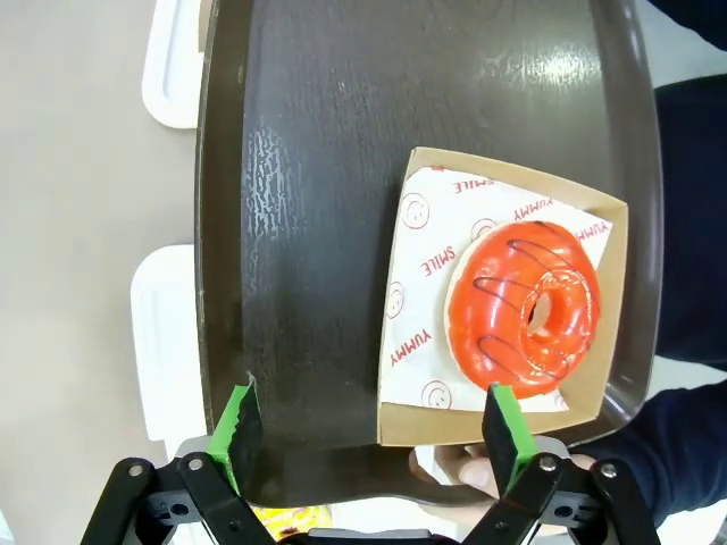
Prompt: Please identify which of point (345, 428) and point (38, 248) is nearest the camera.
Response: The nearer one is point (345, 428).

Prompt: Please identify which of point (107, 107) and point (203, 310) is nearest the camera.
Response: The nearer one is point (203, 310).

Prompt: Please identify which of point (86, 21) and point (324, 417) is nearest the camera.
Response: The nearer one is point (324, 417).

